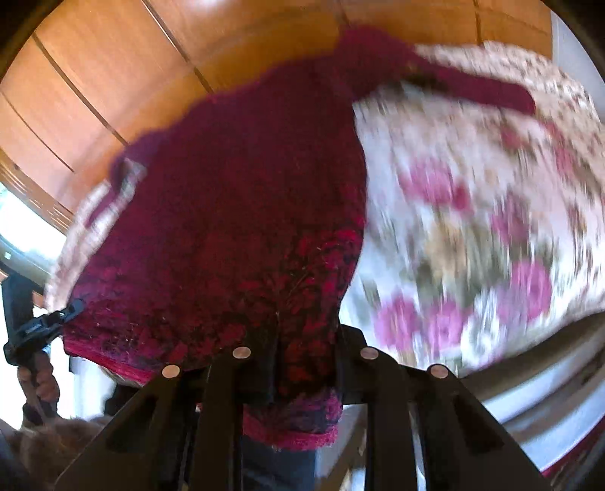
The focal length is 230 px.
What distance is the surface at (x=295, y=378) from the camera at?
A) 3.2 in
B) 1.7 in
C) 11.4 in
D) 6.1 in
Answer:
A
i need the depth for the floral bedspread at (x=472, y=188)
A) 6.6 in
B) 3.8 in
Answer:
A
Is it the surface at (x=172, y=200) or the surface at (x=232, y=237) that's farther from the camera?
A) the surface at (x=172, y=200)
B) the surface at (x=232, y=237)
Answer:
A
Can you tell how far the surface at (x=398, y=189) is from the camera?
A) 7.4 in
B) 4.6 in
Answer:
A
